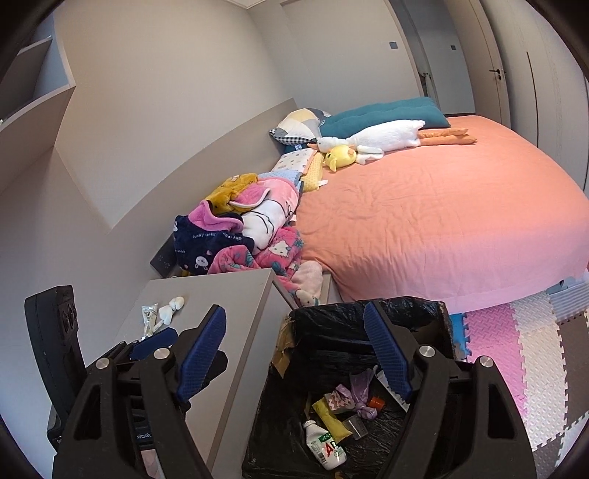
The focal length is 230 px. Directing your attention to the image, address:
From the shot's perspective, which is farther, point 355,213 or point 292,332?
point 355,213

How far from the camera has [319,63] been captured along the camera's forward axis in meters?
1.960

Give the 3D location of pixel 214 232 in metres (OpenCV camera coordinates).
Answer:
(-0.247, -0.047, 0.657)

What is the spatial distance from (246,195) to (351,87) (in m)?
2.218

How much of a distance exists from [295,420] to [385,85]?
296.0 cm

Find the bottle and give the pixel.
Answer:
(326, 446)

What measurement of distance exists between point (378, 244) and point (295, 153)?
3.601 feet

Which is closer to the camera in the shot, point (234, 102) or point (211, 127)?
point (211, 127)

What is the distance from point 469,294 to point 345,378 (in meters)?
0.619

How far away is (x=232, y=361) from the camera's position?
1.033ft

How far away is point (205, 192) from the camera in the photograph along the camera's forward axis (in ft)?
3.108

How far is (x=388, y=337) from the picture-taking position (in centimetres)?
8.6

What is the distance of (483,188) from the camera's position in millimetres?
706

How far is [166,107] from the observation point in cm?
73.5

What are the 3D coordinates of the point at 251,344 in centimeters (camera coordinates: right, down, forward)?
(-7.4, 16.2, 34.9)

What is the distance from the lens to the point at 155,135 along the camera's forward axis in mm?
695

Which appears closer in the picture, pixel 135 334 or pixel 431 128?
pixel 135 334

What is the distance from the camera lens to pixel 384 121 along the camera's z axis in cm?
137.4
